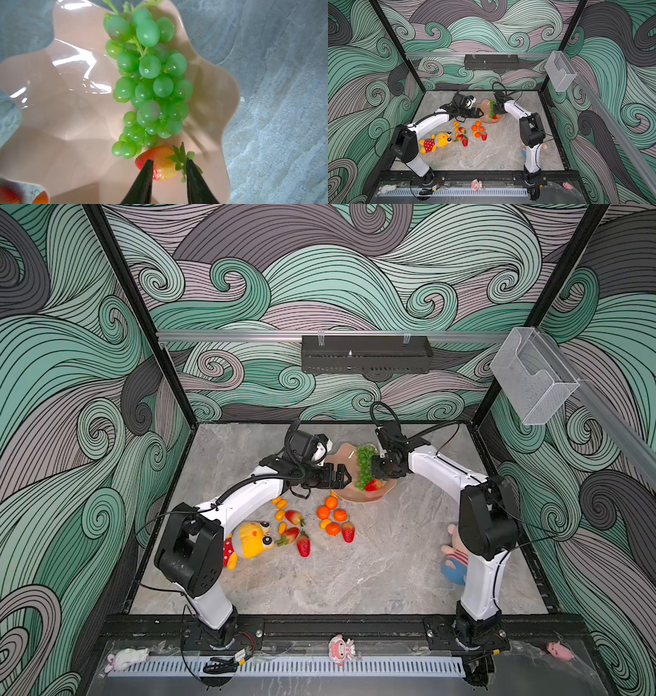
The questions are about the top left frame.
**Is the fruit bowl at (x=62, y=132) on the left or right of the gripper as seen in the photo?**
Left

